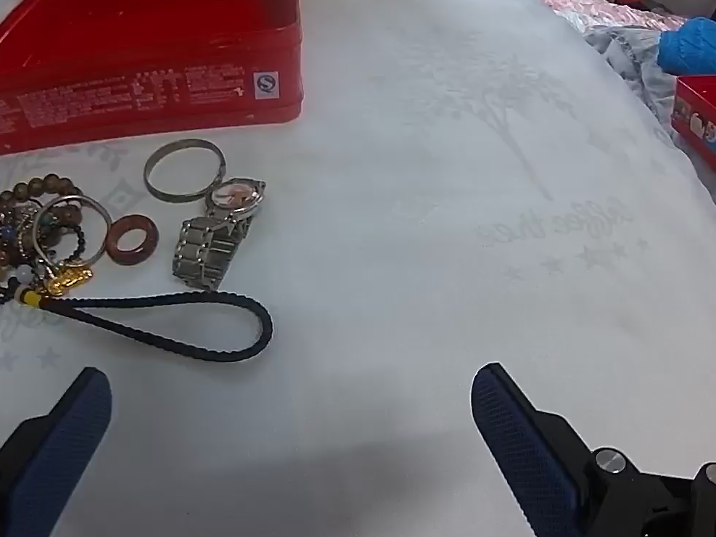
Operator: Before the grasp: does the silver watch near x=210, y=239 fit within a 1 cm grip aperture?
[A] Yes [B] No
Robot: [B] No
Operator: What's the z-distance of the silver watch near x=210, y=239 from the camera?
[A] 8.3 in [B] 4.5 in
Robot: [A] 8.3 in
